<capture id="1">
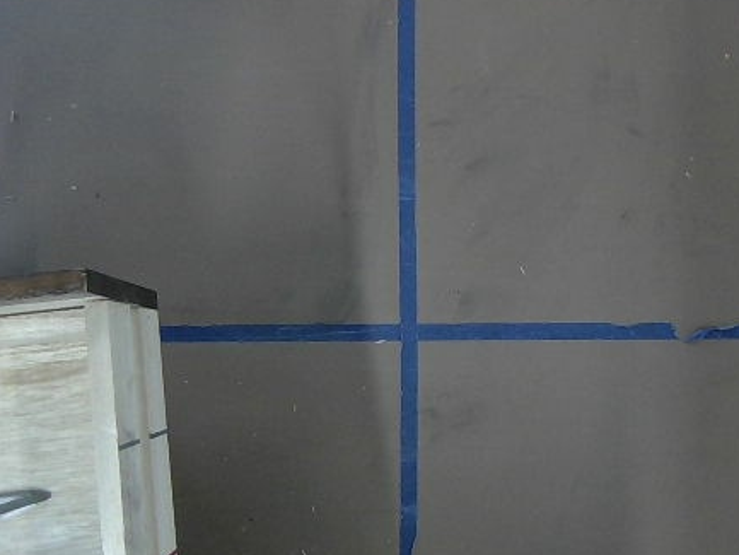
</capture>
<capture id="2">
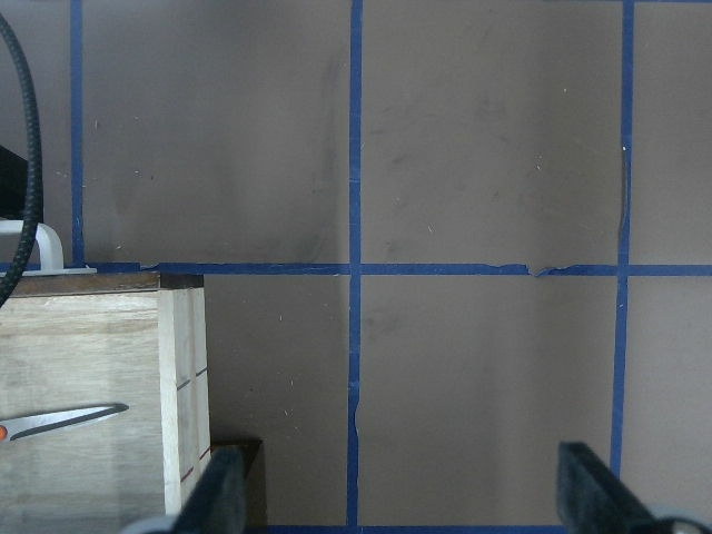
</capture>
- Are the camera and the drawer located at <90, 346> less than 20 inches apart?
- yes
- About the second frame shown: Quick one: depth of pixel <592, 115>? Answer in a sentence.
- I'd estimate 17.6 inches.
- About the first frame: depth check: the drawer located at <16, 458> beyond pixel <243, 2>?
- no
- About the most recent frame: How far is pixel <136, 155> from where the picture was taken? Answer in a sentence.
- I'd estimate 17.6 inches.
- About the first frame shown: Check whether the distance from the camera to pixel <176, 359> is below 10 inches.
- no
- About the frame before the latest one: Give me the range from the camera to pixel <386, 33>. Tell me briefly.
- Estimated at 17.8 inches.
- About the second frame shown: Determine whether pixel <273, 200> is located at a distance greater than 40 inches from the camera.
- no
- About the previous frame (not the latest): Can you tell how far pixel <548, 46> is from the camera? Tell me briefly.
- Depth: 17.6 inches.
